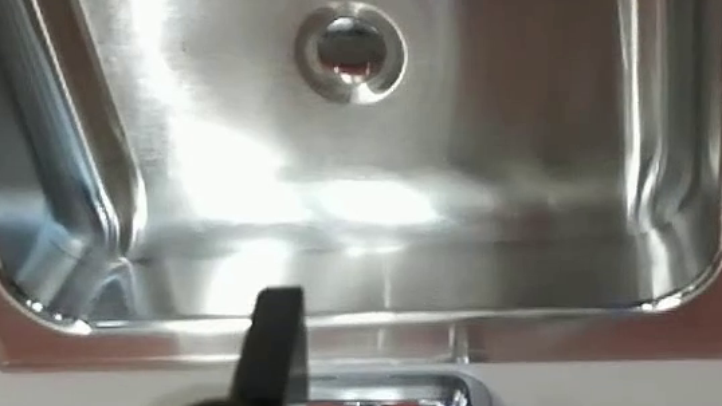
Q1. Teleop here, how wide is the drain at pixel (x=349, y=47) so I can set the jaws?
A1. ~66 mm.

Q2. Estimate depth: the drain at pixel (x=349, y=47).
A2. ~586 mm.

